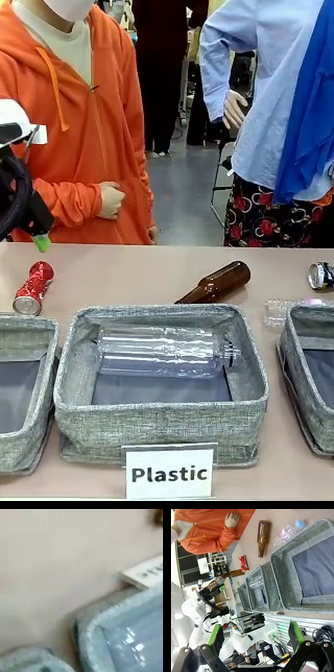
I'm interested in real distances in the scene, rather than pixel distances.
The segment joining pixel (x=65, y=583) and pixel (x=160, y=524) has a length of 6.2 inches.
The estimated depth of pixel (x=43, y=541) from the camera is 13.9 inches.
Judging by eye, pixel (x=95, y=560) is 14.7 inches from the camera.
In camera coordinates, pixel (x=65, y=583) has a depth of 14.2 inches.
